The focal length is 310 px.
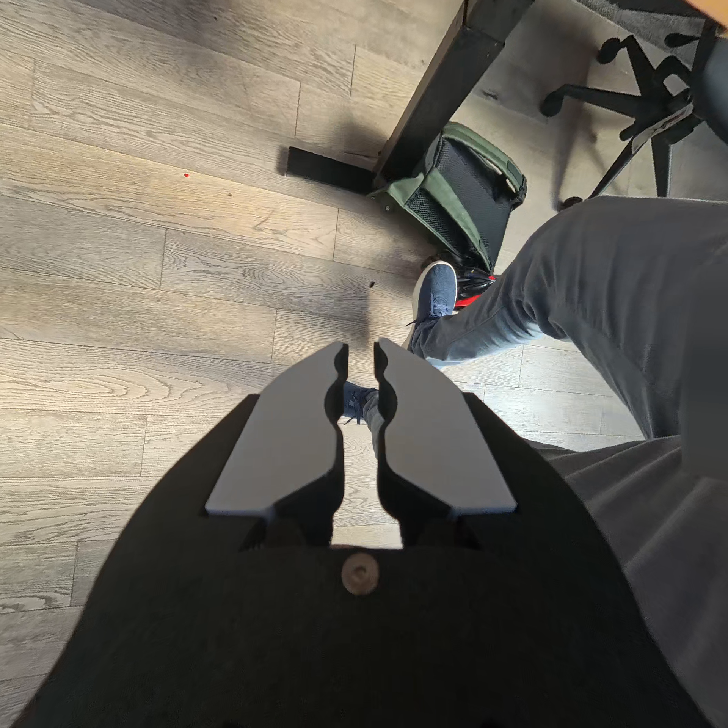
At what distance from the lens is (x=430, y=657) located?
0.041m

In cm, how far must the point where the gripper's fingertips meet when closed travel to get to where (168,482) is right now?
9.4

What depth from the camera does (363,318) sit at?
98.0 centimetres

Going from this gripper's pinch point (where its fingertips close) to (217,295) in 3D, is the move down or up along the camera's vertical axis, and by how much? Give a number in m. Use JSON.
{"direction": "up", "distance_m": 0.181}

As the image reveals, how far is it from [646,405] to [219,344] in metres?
0.890

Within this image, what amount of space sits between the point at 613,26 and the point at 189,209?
1796mm

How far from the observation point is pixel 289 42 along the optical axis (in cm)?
88.4

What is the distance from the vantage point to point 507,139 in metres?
1.109

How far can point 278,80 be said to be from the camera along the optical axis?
88.1 centimetres

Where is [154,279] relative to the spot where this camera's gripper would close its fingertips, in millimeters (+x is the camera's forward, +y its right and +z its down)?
(665, -554, -216)

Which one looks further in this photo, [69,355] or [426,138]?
[69,355]

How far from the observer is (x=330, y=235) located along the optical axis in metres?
0.941

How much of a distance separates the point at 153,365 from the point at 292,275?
0.451 meters

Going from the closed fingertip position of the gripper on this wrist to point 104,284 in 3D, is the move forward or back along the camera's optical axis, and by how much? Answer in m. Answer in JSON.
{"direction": "forward", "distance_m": 0.633}

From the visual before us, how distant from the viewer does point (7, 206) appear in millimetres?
718

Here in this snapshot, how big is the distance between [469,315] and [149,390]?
82.0cm

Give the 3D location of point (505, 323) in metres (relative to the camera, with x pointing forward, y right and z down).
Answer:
(0.507, 0.234, -0.067)

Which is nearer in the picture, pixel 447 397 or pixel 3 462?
pixel 447 397

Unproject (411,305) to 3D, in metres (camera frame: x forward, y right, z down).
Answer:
(1.028, 0.161, -0.197)

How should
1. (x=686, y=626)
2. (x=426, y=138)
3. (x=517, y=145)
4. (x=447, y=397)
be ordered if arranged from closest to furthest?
1. (x=447, y=397)
2. (x=686, y=626)
3. (x=426, y=138)
4. (x=517, y=145)

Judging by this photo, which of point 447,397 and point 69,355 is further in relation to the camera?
point 69,355

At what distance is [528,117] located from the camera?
1130 millimetres

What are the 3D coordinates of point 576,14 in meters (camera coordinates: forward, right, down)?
(1.175, 0.818, -1.345)

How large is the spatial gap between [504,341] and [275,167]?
0.812 m

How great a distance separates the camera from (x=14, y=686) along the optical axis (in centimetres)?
74.4

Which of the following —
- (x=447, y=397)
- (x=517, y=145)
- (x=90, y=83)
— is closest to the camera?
(x=447, y=397)
